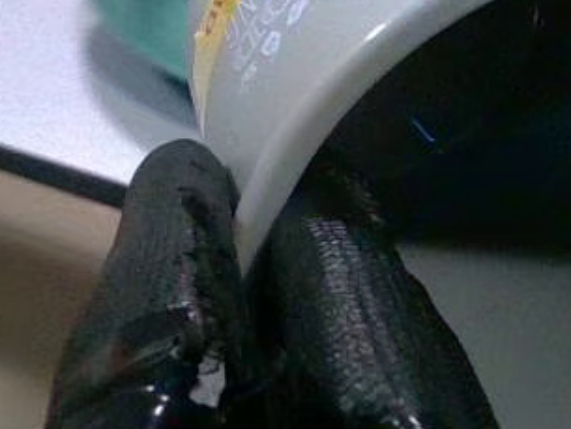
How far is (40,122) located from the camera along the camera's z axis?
31.3 cm

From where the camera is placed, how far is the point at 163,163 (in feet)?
0.255

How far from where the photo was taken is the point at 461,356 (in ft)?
0.212

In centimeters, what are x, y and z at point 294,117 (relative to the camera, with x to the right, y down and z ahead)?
(0.1, -0.9, 7.4)

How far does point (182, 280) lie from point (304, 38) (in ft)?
0.116

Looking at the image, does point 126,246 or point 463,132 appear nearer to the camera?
point 126,246

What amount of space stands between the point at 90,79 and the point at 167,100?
0.038m

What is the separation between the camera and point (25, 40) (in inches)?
13.85

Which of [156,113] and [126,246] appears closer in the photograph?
[126,246]

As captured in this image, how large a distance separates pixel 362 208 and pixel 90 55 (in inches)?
12.03

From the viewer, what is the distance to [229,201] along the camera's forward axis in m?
0.074

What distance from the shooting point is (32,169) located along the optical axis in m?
0.302

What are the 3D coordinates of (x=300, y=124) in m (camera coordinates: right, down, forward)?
(0.001, -0.009, 0.074)

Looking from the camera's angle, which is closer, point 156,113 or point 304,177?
point 304,177

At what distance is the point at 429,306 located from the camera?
0.067 m

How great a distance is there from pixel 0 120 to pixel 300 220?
10.64 inches

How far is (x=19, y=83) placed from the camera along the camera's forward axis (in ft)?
1.080

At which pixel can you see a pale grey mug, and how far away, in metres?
(482, 145), 0.144 metres
